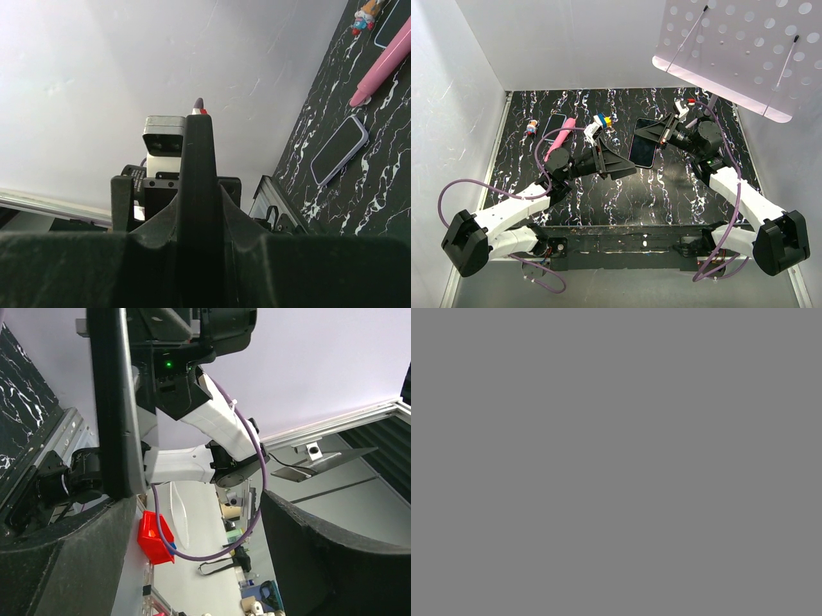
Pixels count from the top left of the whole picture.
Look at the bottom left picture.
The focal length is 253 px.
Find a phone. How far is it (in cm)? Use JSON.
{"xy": [115, 404], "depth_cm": 9.7}
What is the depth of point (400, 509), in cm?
255.0
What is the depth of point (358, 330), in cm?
61.7
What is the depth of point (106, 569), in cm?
10.5
